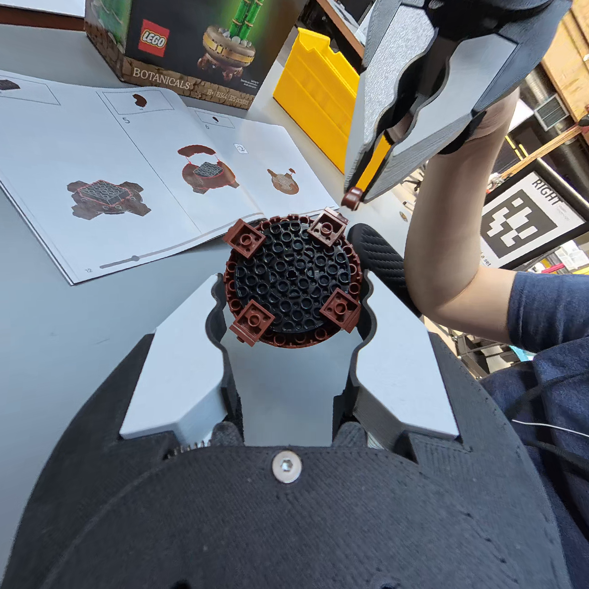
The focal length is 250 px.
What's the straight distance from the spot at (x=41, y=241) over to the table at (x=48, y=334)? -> Approximately 6cm.
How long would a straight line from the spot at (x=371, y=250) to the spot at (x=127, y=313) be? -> Approximately 34cm.
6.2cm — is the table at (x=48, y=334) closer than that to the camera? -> No.
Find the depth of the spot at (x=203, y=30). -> Approximately 25cm.
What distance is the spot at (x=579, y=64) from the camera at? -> Approximately 446cm.
